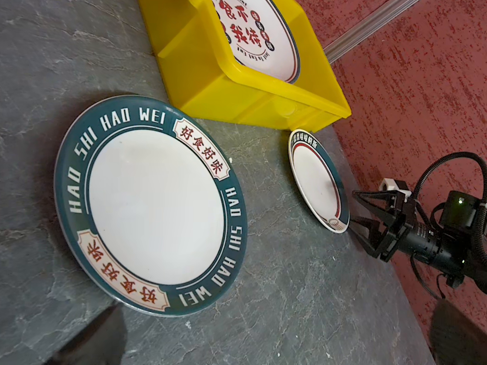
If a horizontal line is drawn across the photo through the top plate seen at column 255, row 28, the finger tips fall below it.
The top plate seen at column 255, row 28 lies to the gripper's left.
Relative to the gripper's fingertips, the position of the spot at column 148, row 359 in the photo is lower.
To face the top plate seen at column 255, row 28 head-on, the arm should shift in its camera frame up.
